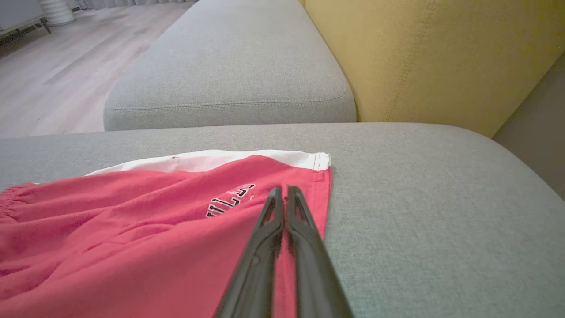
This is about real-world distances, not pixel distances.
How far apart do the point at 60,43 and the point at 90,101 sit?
132.6cm

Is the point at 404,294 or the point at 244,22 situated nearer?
the point at 404,294

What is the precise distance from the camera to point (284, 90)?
449 mm

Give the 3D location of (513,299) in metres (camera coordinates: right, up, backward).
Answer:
(0.182, -0.096, -0.161)

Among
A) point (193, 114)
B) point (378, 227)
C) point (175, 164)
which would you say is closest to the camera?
point (378, 227)

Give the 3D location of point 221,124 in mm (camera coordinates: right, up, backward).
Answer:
(-126, 107, -444)

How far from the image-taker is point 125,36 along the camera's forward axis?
70.20 inches

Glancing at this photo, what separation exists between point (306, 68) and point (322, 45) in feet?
0.565

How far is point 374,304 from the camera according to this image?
157 millimetres

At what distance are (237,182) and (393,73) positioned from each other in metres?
0.361

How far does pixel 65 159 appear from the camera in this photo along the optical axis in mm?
263

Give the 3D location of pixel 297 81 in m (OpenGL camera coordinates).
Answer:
(0.030, 0.205, -0.464)

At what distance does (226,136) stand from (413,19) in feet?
1.115

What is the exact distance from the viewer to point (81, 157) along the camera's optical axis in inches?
10.38

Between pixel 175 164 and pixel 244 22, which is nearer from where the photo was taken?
pixel 175 164

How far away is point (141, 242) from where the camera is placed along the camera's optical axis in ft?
0.482

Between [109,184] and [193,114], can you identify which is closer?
[109,184]

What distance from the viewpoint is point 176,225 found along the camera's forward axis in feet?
0.543

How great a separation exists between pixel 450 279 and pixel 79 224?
302 mm

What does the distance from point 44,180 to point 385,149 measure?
1.338ft

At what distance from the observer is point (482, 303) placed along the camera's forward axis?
15.9 centimetres

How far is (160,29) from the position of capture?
6.177 ft

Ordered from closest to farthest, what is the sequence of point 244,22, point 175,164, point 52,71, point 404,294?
point 404,294 → point 175,164 → point 244,22 → point 52,71
